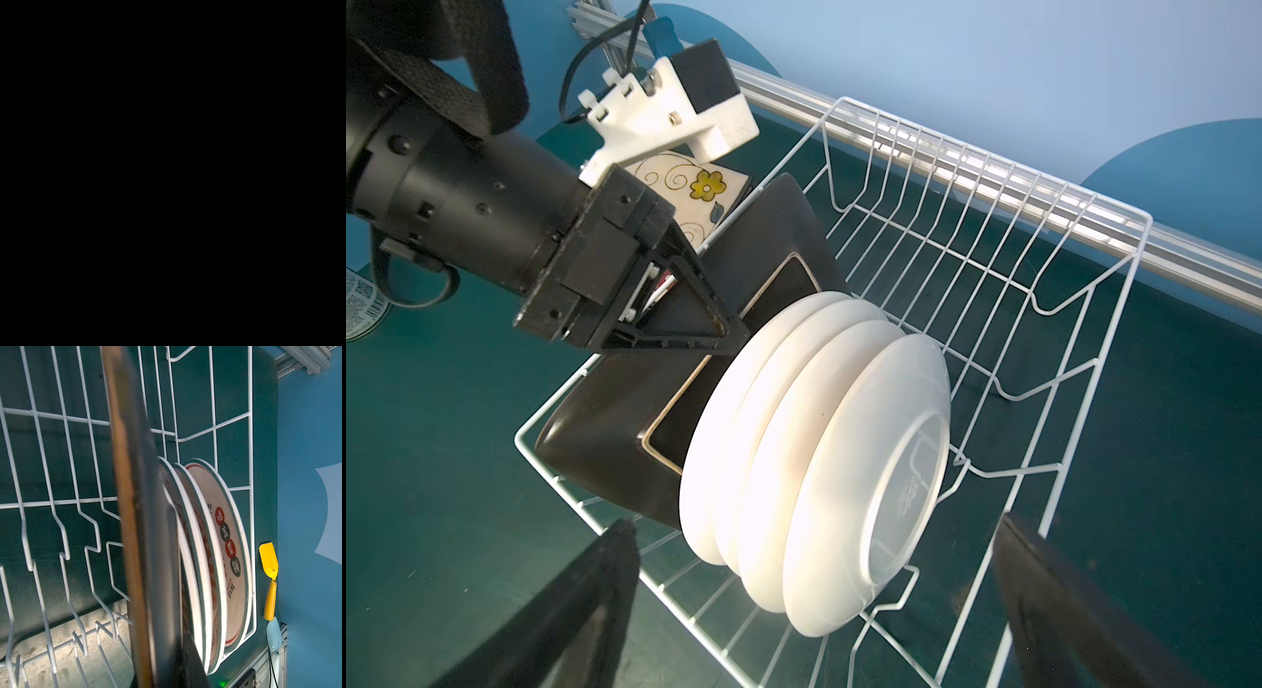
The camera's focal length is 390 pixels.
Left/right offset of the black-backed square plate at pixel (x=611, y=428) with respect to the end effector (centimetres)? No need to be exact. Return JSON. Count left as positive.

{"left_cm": 10}

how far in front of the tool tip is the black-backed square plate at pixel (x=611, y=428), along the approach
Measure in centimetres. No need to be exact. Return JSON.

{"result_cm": 9}

